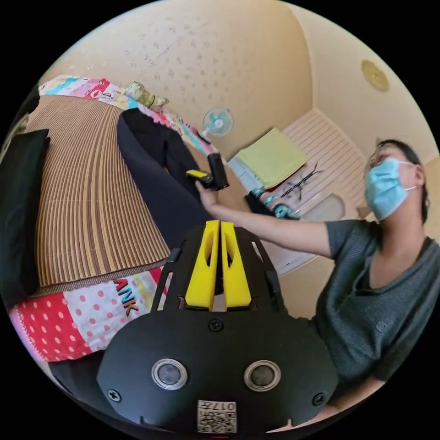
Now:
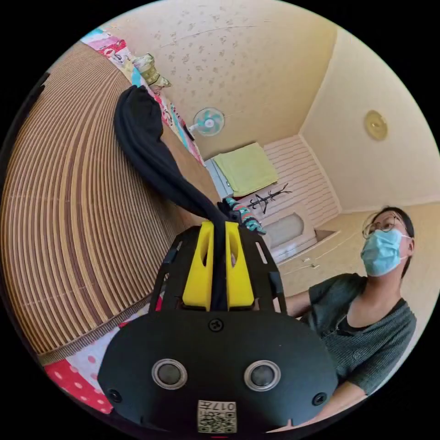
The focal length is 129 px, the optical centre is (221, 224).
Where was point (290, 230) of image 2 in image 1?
[332, 213]
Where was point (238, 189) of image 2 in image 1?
[268, 180]
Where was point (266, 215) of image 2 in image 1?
[304, 202]
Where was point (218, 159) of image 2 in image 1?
[241, 155]
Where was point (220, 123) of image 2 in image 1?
[229, 120]
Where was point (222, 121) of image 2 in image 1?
[230, 118]
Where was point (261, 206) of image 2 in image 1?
[295, 194]
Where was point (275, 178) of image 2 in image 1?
[303, 161]
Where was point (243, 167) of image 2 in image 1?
[267, 156]
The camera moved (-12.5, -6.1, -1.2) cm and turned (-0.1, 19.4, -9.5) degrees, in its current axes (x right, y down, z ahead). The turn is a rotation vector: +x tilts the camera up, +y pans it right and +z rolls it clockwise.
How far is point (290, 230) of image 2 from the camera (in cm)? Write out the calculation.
In image 1: (332, 213)
Lens distortion: too large to triangulate
Depth ≈ 264.1 cm
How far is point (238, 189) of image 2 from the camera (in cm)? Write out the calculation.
In image 1: (268, 180)
Lens distortion: small
With the camera's turn undone = (268, 180) rotated by (0.1, -19.4, 9.5) degrees = (229, 187)
Parallax in x = 229 − 238 = -9 px, too small to triangulate
Depth ≈ 248.5 cm
